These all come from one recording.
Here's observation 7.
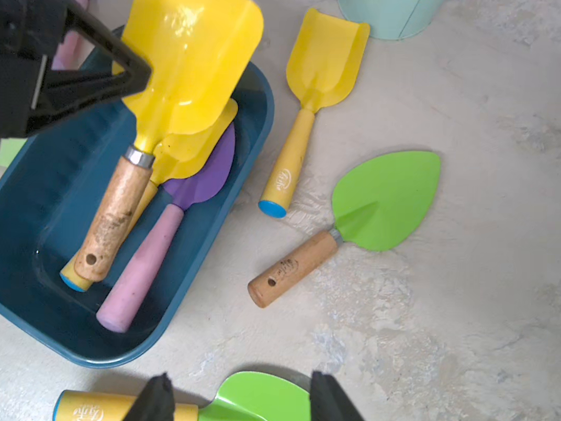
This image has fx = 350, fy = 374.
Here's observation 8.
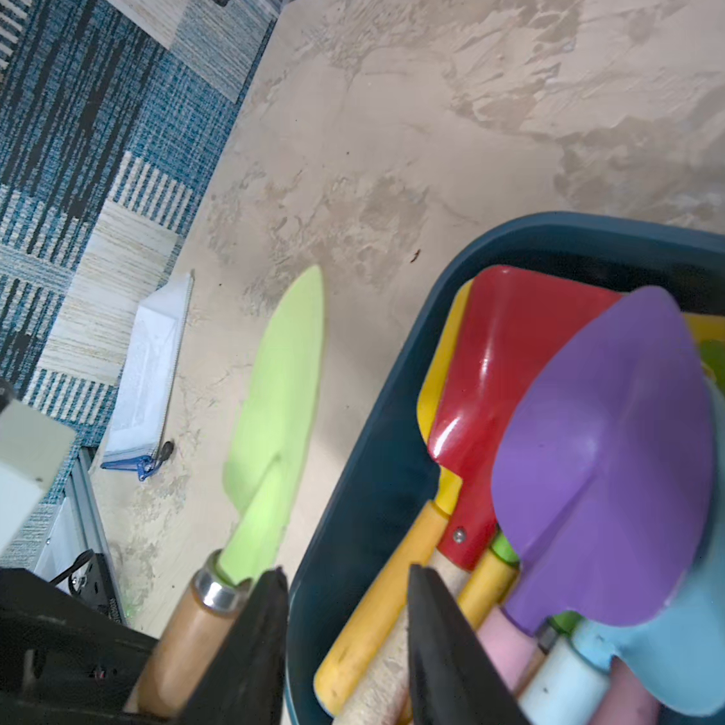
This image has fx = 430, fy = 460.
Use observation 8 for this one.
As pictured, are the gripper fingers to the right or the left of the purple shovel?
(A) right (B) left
(B) left
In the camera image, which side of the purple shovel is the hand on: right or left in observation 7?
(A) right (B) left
(A) right
